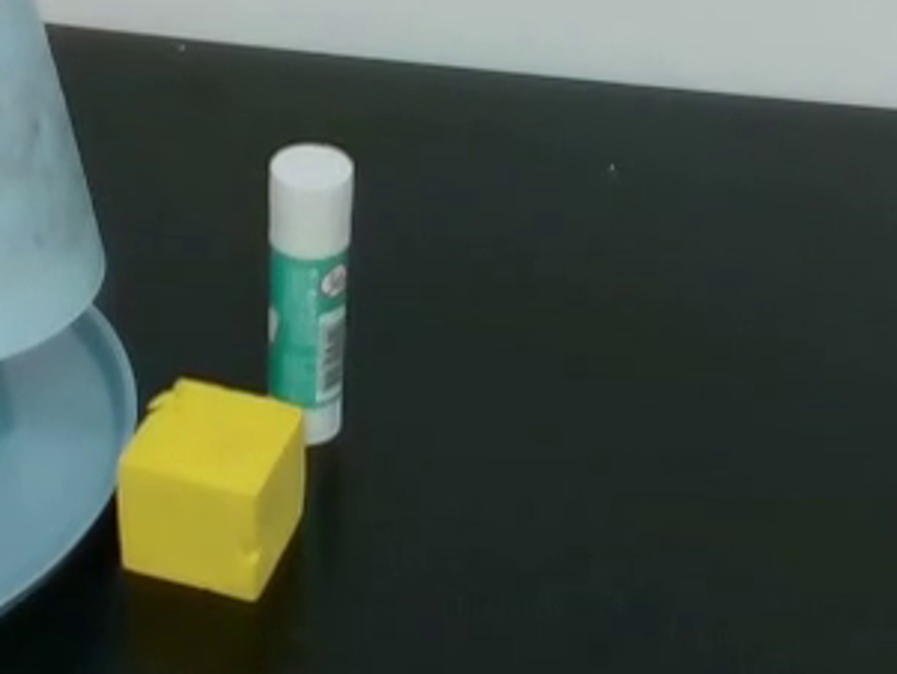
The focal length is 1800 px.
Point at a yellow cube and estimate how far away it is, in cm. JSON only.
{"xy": [213, 475], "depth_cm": 34.6}
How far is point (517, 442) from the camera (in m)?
0.406
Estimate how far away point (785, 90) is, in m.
0.532
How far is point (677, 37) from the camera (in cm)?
52.4
